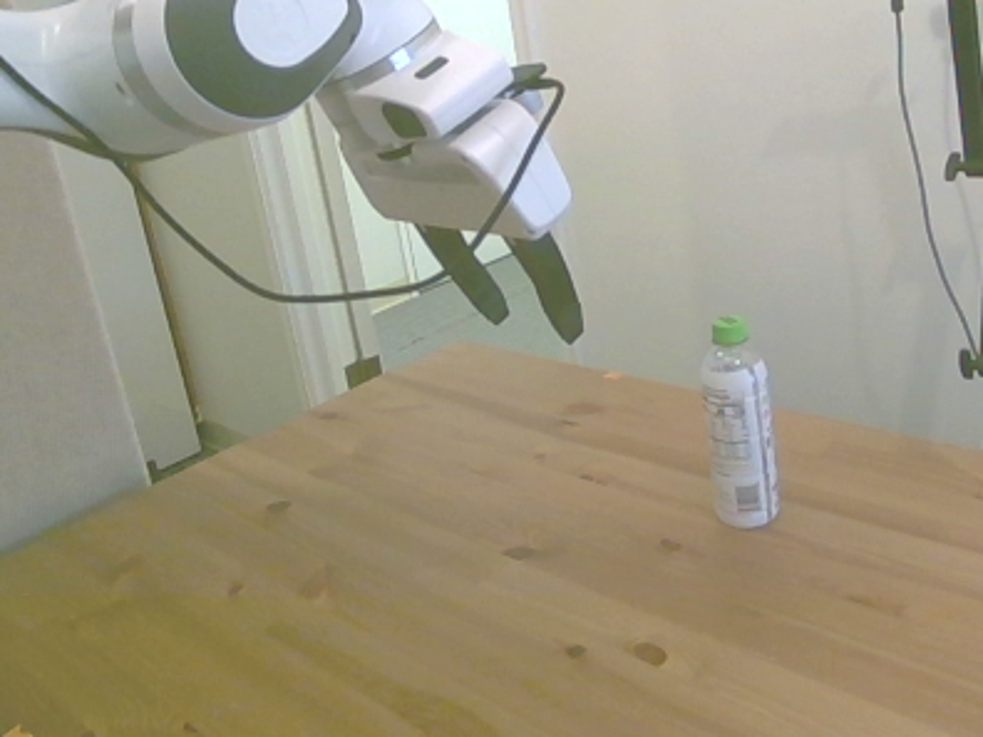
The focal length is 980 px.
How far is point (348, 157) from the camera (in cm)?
68.1
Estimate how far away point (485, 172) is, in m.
0.55
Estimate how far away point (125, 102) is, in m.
0.52
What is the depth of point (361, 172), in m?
0.68
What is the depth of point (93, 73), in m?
0.53
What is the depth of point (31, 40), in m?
0.54
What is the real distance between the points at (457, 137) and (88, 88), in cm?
20.6
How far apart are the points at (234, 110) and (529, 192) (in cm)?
16.3
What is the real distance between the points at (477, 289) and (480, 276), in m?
0.009
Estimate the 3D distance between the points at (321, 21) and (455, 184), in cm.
13.0
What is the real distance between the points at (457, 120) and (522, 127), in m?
0.04
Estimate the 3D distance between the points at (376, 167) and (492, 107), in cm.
14.3
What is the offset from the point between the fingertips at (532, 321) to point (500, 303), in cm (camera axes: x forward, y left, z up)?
2.9, 2.6, 1.0
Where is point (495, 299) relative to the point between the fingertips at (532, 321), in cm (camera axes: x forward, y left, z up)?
2.6, 2.9, 1.4
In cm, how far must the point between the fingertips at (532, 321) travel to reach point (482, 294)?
4.6
